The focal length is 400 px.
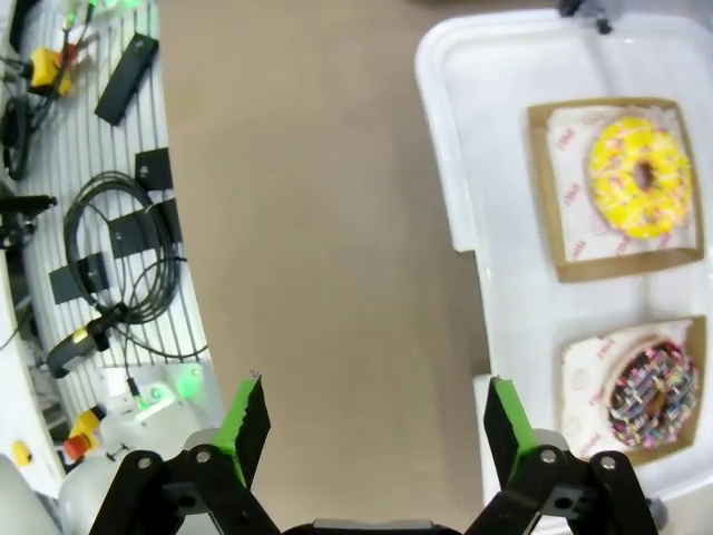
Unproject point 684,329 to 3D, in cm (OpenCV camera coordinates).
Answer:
(27.6, 4.5, 26.3)

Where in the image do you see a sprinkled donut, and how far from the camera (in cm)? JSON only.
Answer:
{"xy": [653, 396], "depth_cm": 25.5}

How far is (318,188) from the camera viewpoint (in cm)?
33.2

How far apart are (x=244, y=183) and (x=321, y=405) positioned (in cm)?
21.1

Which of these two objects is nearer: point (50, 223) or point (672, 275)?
point (672, 275)

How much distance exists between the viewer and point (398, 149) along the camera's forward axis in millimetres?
314

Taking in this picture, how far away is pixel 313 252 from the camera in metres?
0.340

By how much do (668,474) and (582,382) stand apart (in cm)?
15.7

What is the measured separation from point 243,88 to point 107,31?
0.441 meters

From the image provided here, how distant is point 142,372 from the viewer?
55.8 cm

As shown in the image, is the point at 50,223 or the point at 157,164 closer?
the point at 157,164

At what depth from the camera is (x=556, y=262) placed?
29.0cm

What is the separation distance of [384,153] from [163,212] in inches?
13.75

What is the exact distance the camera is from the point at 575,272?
0.284m

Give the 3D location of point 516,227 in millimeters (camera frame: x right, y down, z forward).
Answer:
(123, -37, 297)

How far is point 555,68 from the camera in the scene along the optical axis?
0.270 m

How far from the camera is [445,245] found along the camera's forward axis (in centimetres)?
31.7

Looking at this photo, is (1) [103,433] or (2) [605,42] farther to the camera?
(1) [103,433]
